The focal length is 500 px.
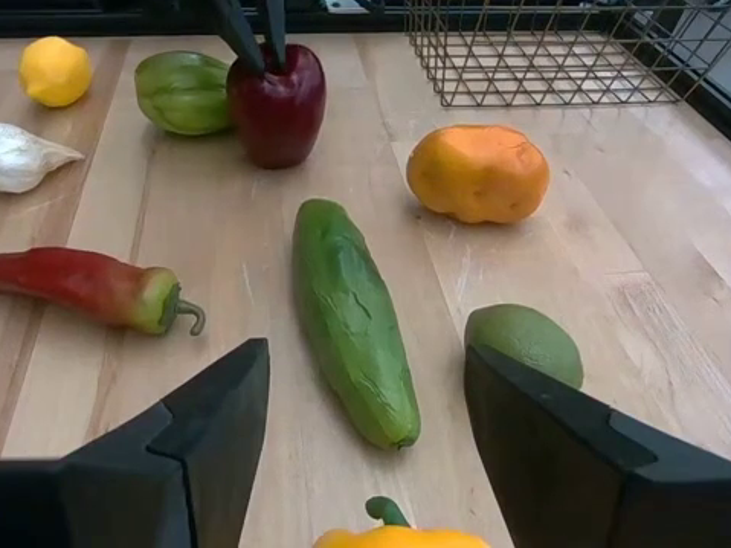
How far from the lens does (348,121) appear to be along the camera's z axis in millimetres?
425

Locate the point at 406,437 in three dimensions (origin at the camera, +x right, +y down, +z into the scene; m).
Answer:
(0.018, 0.073, 0.222)

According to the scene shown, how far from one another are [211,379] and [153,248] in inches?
10.04

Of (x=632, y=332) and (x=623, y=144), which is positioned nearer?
(x=632, y=332)

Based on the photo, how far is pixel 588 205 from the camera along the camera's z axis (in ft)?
1.24

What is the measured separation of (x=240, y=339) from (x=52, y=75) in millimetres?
287

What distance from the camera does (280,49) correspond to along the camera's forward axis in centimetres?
30.9

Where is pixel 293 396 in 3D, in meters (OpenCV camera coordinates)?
(-0.037, 0.062, 0.252)

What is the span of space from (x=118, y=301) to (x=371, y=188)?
19.6 centimetres

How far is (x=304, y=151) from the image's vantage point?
0.36 metres

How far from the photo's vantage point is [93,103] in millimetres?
411

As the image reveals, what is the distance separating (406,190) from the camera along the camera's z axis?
0.37 meters

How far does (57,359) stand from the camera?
249 millimetres

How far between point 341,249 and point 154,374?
118 millimetres

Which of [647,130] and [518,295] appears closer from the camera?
[518,295]

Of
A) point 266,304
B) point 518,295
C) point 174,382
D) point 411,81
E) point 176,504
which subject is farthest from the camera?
point 411,81

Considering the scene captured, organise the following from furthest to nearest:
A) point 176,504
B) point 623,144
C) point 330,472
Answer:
point 623,144, point 330,472, point 176,504

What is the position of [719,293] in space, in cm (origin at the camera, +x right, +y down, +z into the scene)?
(22.3, 1.3, 32.9)

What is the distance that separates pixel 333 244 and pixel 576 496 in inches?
8.25

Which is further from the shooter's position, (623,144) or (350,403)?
(623,144)

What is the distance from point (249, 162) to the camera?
376 mm

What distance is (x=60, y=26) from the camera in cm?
48.3

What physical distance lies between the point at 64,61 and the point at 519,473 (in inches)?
17.76
